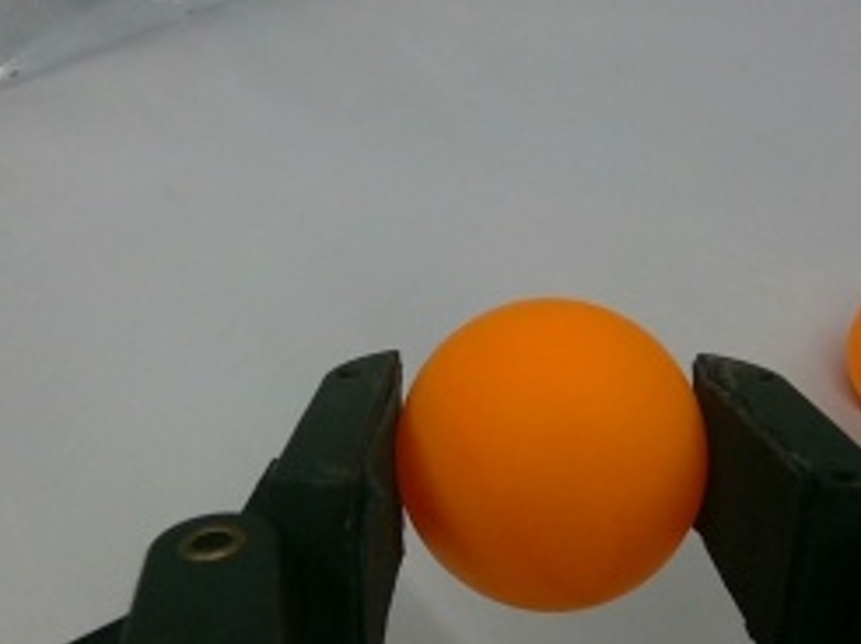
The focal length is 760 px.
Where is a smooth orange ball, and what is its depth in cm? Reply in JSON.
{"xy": [551, 449], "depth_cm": 7.3}
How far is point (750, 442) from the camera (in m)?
0.076
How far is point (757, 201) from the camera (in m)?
0.239
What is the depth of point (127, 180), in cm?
22.9
